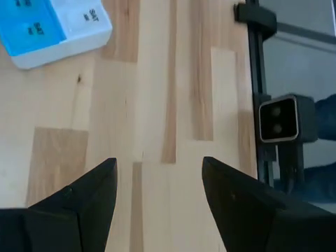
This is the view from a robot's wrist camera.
Horizontally, the organiser located at (x=49, y=31) is offset from the gripper to the left.
For pointing at the organiser located at (x=49, y=31), the required shift in the wrist image is up.
The forward distance from the fingertips along the gripper's pointing direction to the organiser located at (x=49, y=31) is 10 cm.
